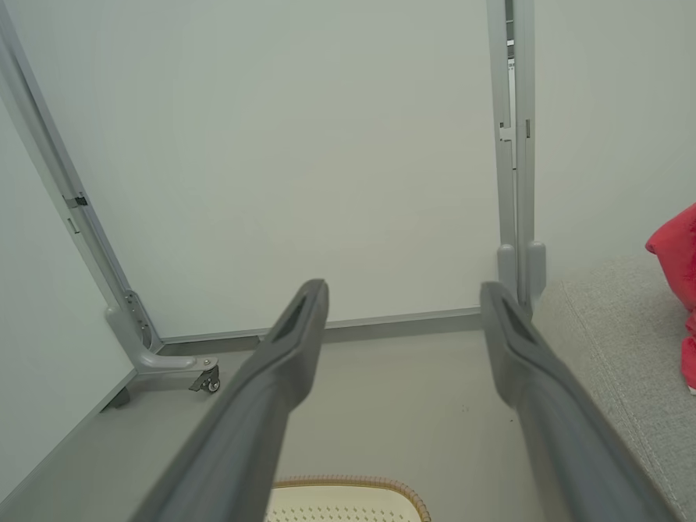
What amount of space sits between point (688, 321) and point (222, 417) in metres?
0.38

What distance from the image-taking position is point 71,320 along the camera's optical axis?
849 mm

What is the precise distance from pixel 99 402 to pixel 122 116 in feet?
2.06

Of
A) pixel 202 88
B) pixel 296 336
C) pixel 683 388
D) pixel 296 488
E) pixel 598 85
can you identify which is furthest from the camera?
pixel 202 88

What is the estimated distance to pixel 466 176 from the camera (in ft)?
2.58

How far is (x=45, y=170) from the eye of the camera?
83.4cm

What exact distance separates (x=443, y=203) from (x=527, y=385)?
77.7 centimetres

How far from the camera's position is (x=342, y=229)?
885 millimetres

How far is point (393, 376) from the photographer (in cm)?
86.7

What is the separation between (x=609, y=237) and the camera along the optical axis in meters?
0.77

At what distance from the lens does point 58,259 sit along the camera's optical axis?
0.84 metres

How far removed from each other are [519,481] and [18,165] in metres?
1.07

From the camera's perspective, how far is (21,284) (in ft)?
2.50

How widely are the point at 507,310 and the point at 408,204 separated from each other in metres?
0.76

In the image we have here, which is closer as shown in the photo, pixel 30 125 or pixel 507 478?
pixel 507 478

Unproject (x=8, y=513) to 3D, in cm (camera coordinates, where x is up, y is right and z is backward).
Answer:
(-49.4, -66.5, -77.5)

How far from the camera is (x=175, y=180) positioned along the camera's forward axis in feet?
2.96

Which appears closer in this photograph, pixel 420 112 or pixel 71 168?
pixel 420 112

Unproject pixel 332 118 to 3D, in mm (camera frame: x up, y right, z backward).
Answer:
(292, -30, -788)

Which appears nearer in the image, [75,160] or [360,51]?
[360,51]

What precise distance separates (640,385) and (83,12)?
109.0 centimetres

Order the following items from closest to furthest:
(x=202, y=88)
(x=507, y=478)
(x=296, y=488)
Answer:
(x=296, y=488), (x=507, y=478), (x=202, y=88)

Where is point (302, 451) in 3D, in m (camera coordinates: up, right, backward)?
(-0.365, -0.086, -0.742)
